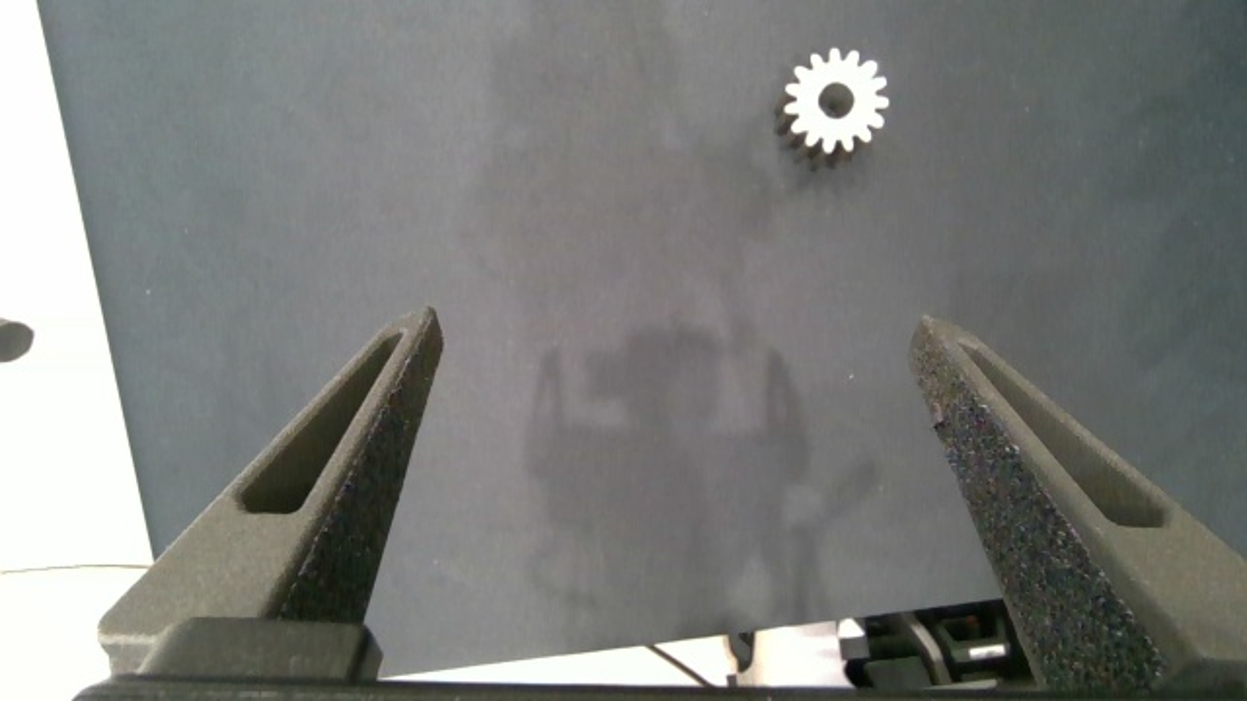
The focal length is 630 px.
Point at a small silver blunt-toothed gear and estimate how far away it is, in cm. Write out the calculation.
Position in the image: (829, 115)
Edges: (804, 67), (861, 143)
Apparent size = √((861 - 804)² + (143 - 67)²) = 95 px
Physical size ≈ 3.9 cm
Distance = focal length × physical size / apparent size = 630 × 3.9 / 95 = 25.9 cm
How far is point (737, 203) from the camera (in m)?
0.289
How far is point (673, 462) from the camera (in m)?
0.299
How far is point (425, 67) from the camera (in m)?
0.293
